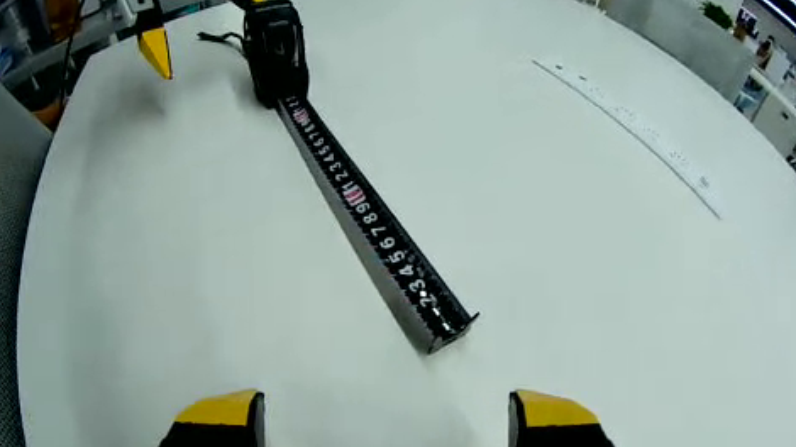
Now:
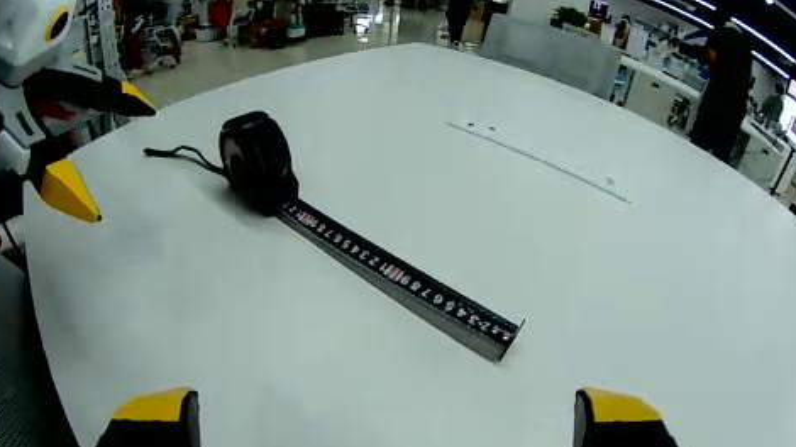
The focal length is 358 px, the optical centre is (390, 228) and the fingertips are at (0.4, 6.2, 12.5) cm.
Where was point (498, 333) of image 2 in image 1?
[439, 317]
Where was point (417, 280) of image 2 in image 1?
[375, 211]
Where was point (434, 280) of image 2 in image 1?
[394, 218]
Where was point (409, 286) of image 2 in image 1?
[362, 217]
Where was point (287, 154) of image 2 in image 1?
[300, 45]
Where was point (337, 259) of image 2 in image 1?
[307, 165]
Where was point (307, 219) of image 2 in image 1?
[301, 116]
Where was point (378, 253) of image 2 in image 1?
[349, 167]
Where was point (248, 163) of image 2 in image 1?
[253, 44]
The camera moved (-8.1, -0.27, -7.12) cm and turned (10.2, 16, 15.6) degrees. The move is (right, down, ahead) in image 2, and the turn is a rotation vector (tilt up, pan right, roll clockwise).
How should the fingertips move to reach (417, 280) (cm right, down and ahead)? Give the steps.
Same point in image 1: (375, 211)
Lens distortion: small
Corrected for the turn = (375, 211) rotated by (-10.2, -16, -15.6) degrees = (276, 295)
Shift in x = 276 - 417 = -141 px
Pixels from centre = 276 - 390 = -114 px
Depth = (focal length * move right - pixels from centre * move ahead) / shift = (358 * (-8.1) - (-114) * (-7.12)) / (-141) = (-2899.8 - 811.68) / (-141) = -3711.48 / (-141) = 26.3 cm
Right of the camera = (x - centre x) * depth / focal length = (417 - 390) * 26.3 / 358 = 2.0 cm
Down from the camera = (y - centre y) * depth / focal length = (280 - 228) * 26.3 / 358 = 3.8 cm
From the fingertips = (right, down, depth) - fingertips = (2.0, 3.8, 26.3) - (0.4, 6.2, 12.5) = (1.6, -2.4, 13.8) cm
If I closed now, would that point be between the fingertips? no
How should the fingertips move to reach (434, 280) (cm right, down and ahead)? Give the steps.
Same point in image 1: (394, 218)
Lens distortion: small
Corrected for the turn = (394, 218) rotated by (-10.2, -16, -15.6) degrees = (298, 296)
Shift in x = 298 - 434 = -136 px
Pixels from centre = 298 - 390 = -92 px
Depth = (focal length * move right - pixels from centre * move ahead) / shift = (358 * (-8.1) - (-92) * (-7.12)) / (-136) = (-2899.8 - 655.04) / (-136) = -3554.84 / (-136) = 26.1 cm
Right of the camera = (x - centre x) * depth / focal length = (434 - 390) * 26.1 / 358 = 3.2 cm
Down from the camera = (y - centre y) * depth / focal length = (280 - 228) * 26.1 / 358 = 3.8 cm
From the fingertips = (right, down, depth) - fingertips = (3.2, 3.8, 26.1) - (0.4, 6.2, 12.5) = (2.8, -2.4, 13.6) cm
If I closed now, would that point be between the fingertips? no
